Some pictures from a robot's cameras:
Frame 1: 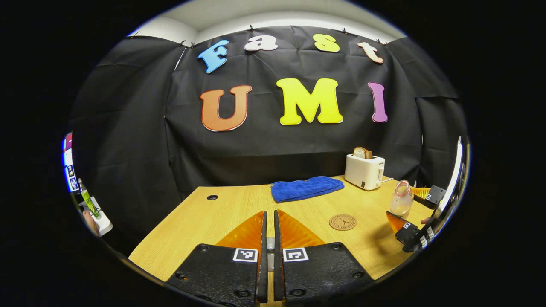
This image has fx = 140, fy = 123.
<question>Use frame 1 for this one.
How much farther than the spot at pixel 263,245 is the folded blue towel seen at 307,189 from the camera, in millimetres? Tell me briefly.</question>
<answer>Close to 464 millimetres.</answer>
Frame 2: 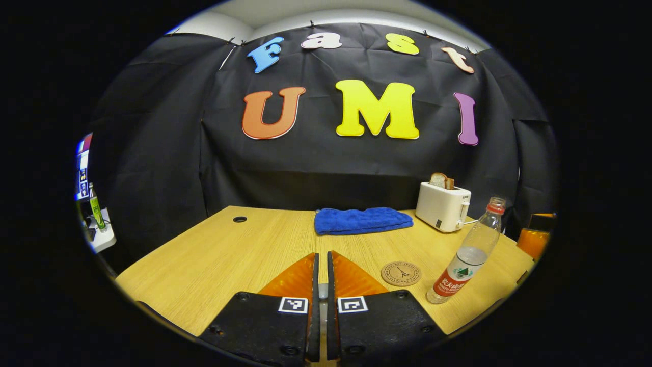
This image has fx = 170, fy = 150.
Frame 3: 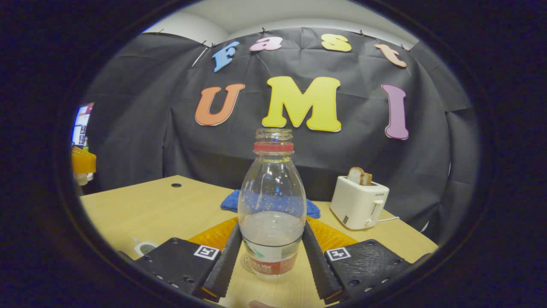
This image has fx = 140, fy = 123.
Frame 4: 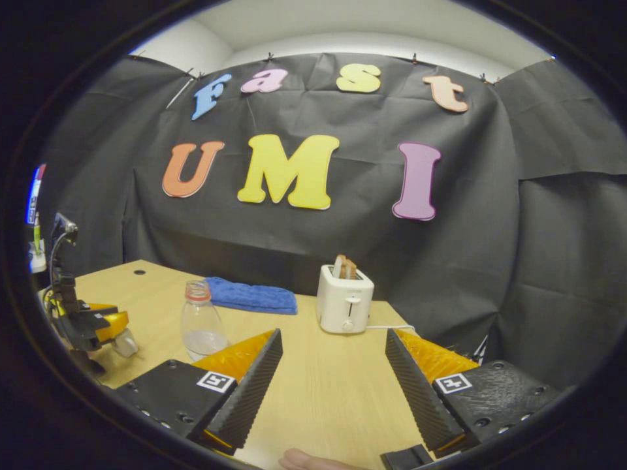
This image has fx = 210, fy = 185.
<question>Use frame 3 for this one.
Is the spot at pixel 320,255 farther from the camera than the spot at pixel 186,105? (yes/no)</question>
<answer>no</answer>
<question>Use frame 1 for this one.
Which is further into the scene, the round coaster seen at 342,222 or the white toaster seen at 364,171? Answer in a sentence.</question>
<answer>That's the white toaster.</answer>
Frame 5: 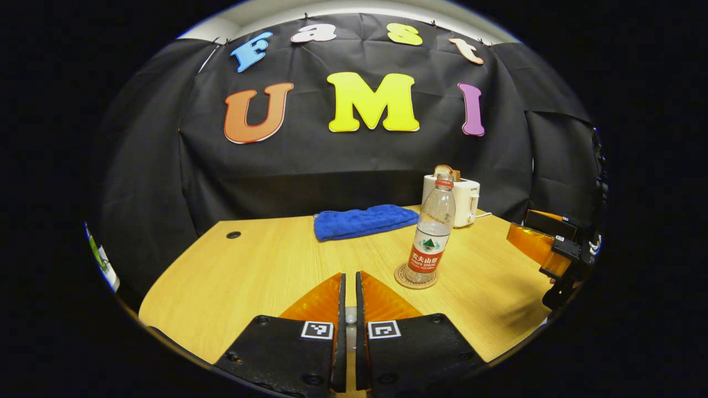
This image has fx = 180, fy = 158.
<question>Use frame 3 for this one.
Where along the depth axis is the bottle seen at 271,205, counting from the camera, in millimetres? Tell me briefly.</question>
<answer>92 millimetres.</answer>
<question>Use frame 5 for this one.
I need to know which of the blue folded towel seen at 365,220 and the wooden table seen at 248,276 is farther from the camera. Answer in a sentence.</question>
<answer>The blue folded towel is farther.</answer>
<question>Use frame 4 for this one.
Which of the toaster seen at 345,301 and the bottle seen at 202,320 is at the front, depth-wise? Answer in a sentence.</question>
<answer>The closer one is the bottle.</answer>
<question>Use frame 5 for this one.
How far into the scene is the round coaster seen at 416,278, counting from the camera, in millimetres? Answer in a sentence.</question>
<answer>The camera is 269 millimetres from the round coaster seen at 416,278.</answer>
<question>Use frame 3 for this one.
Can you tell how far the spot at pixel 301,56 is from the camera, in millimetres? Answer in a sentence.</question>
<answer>That's 601 millimetres.</answer>
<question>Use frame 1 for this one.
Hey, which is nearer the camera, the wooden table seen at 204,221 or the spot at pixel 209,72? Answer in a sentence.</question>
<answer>Pretty sure it's the wooden table seen at 204,221.</answer>
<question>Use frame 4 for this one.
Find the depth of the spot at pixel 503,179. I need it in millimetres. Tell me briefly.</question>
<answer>Close to 500 millimetres.</answer>
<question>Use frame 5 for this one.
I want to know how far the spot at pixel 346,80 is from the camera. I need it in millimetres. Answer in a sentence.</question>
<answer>It's about 524 millimetres away.</answer>
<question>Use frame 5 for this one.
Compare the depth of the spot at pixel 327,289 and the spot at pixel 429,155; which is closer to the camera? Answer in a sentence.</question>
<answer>The spot at pixel 327,289 is the nearer one.</answer>
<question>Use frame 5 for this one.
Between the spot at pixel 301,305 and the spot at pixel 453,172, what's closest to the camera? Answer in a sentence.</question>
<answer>The spot at pixel 301,305 is closer to the camera.</answer>
